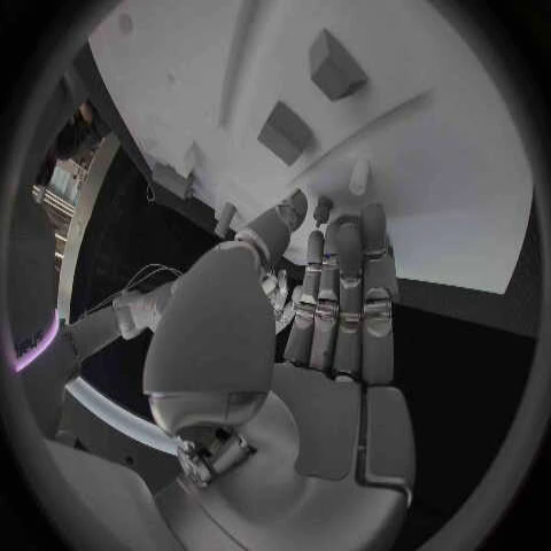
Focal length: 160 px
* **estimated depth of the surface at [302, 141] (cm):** 6.3
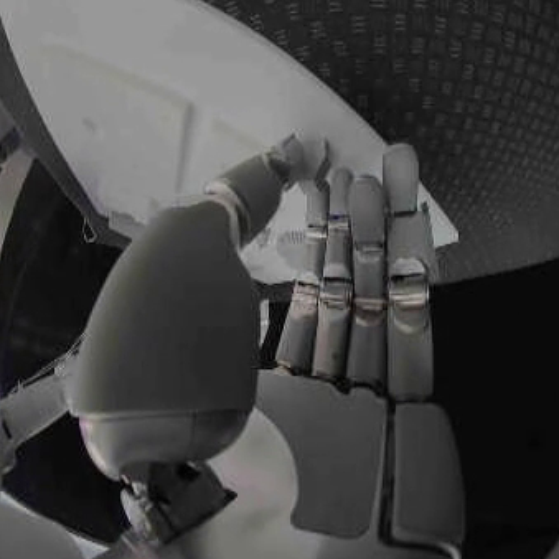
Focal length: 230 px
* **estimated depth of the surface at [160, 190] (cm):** 18.9
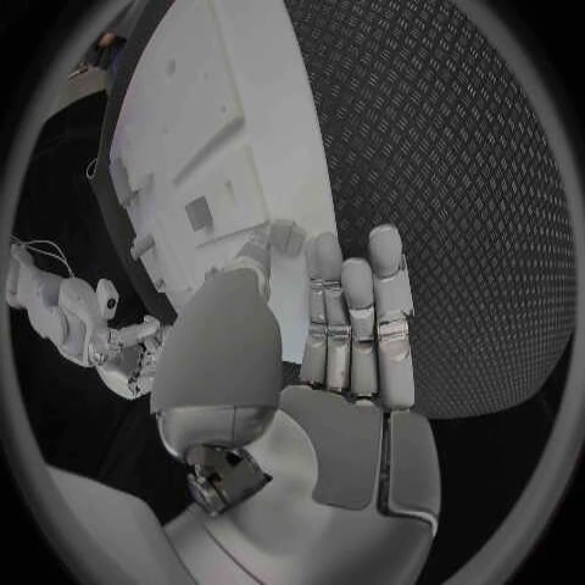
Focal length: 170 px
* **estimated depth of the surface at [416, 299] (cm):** 11.6
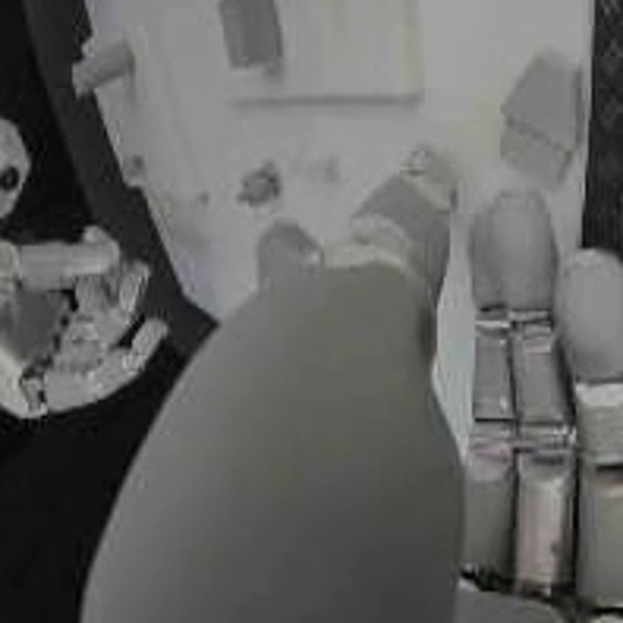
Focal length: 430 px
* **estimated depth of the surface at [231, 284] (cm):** 30.0
